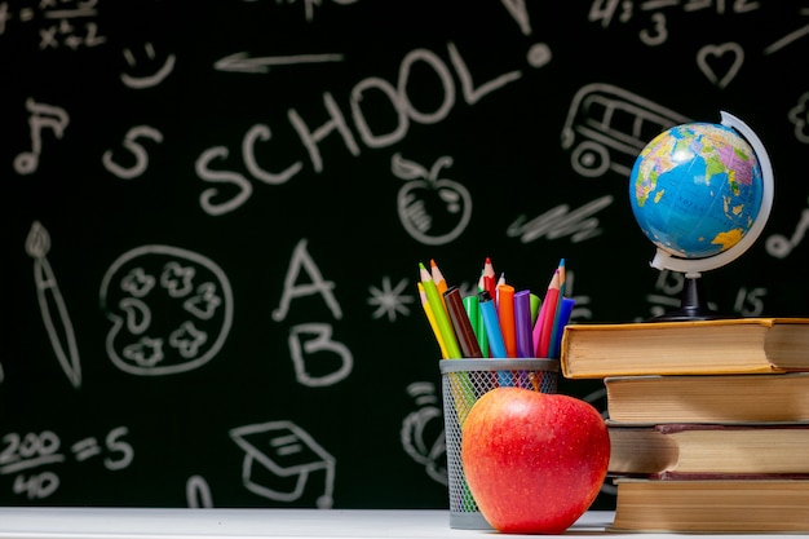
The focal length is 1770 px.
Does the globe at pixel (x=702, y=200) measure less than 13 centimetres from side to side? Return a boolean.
true
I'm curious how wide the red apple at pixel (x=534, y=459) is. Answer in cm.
8.3 centimetres
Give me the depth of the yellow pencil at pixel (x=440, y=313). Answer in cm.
107.1 centimetres
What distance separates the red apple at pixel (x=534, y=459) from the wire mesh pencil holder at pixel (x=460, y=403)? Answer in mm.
113 millimetres
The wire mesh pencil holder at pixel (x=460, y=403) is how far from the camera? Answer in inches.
41.7 inches
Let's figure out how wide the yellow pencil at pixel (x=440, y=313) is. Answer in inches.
0.3 inches
